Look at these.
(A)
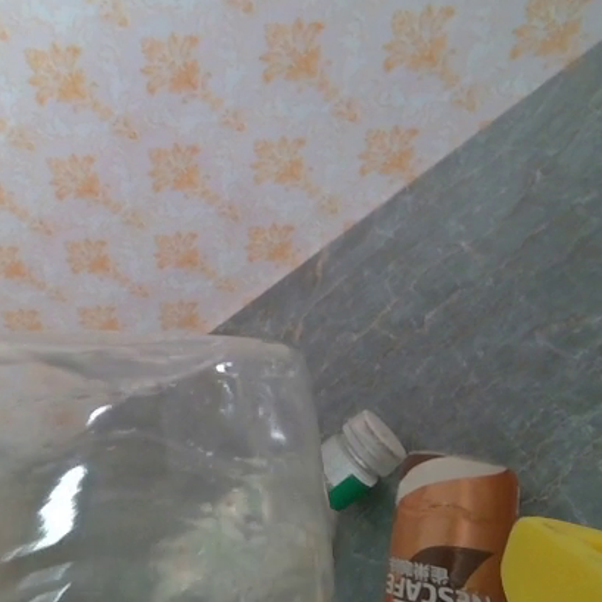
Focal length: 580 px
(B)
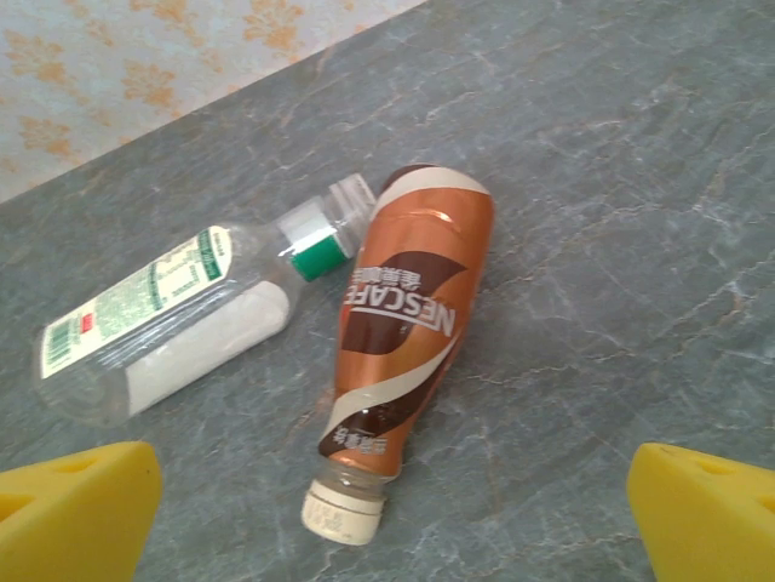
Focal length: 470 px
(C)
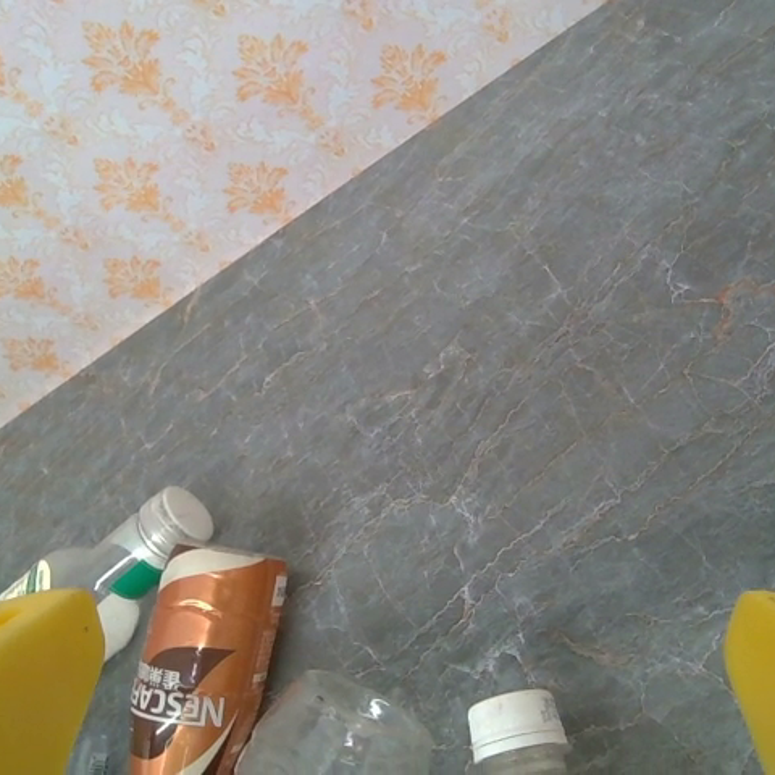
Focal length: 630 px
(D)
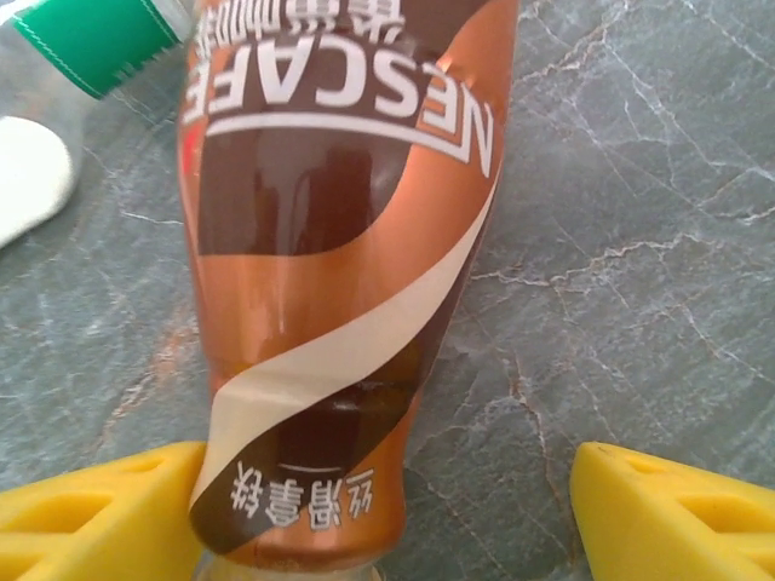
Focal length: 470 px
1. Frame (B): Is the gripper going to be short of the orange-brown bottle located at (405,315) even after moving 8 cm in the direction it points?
Yes
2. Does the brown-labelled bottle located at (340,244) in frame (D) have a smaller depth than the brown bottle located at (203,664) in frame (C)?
Yes
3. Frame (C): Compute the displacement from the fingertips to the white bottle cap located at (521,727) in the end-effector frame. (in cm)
3.4 cm right, 11.1 cm down and 6.1 cm forward
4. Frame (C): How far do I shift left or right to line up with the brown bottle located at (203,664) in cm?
9.1 cm left
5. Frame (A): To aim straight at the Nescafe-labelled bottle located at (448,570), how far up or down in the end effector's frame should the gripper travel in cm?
14.5 cm down
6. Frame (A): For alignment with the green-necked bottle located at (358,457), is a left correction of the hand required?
No
